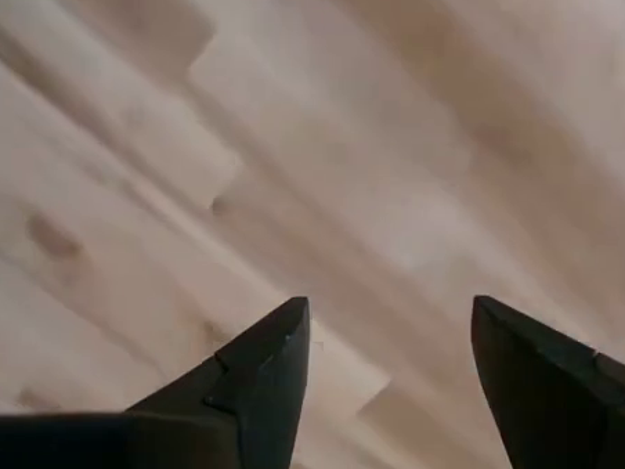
The camera is separated from the surface at <577, 162> by 0.214m.
From where the picture was taken, the surface at <29, 74> is about 0.244m away.
The estimated depth of the surface at <571, 32> from the camera is 0.199m.
